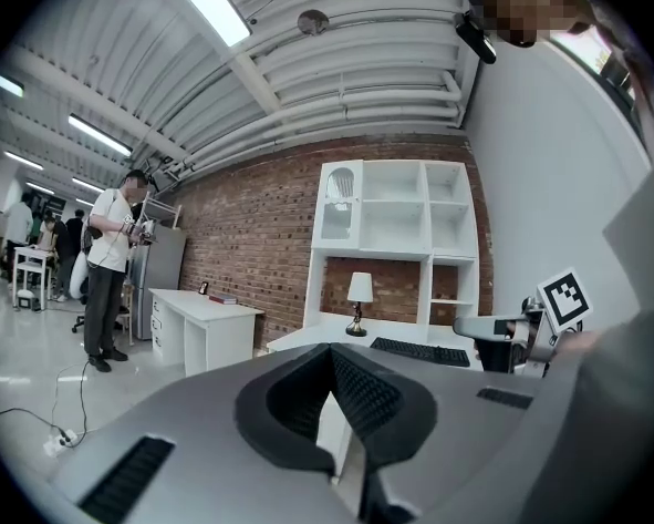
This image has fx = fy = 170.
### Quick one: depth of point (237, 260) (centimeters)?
162.9 cm

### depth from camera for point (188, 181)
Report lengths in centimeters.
233.8 cm

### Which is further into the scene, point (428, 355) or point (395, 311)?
Point (395, 311)

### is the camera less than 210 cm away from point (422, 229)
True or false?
True

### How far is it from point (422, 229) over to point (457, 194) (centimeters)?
41.0 cm

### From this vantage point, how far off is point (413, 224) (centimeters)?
111.8 cm

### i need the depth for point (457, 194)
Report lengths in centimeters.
94.6 cm

